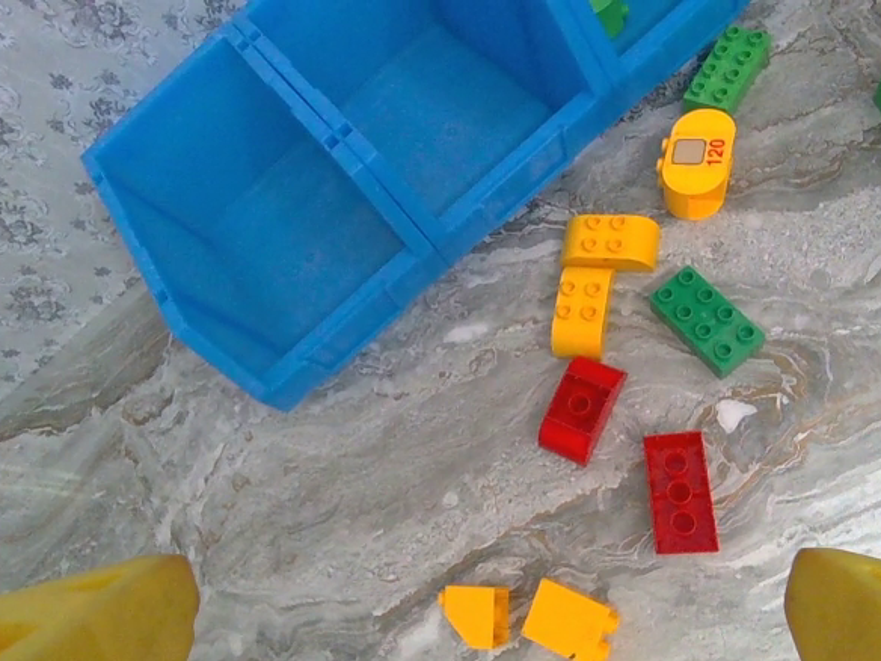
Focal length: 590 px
If the robot picked up the red lego at (587, 391), which way would it have to carry it in the image to reach the yellow brick at (617, 242), down or up?
Answer:
up
How should the gripper move laterally to line up with the red lego at (587, 391): to the right or to the left?
Answer:
right
Which way, right or left, should the green brick at (691, 308) be shifted to be centred horizontally in the image?
Answer:
left
Must the yellow brick at (617, 242) travel right to line up horizontally with the gripper, which stays where it is?
Answer:
no
Hey, if I nudge the gripper 10 cm forward, are the fingertips going to end up short of the red lego at (587, 391)?
Answer:
yes
